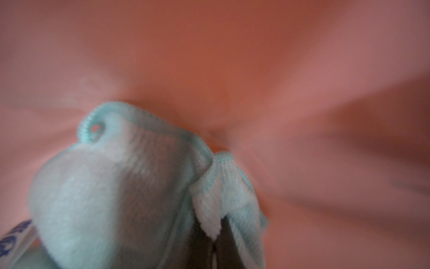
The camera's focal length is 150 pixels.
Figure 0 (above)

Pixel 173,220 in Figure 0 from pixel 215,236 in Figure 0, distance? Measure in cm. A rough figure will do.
Around 3cm, point to point.

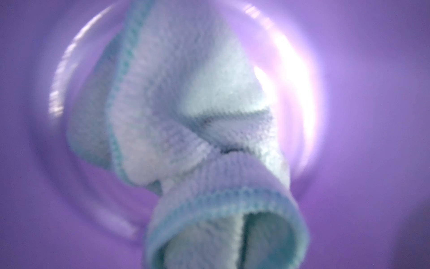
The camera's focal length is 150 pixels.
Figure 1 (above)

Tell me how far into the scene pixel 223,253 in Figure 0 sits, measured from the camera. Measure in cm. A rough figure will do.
Looks like 6cm.

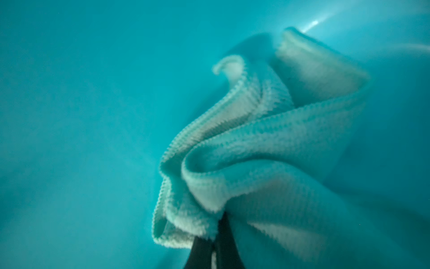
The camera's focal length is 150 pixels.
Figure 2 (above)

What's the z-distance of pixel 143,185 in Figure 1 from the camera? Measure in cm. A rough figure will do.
8cm.

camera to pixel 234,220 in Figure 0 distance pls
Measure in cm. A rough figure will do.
About 8cm.

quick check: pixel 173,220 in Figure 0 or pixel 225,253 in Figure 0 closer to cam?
That's pixel 225,253 in Figure 0.

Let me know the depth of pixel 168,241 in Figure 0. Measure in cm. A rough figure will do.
Approximately 9cm.

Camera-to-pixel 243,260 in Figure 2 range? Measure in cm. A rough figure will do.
Estimated at 8cm.

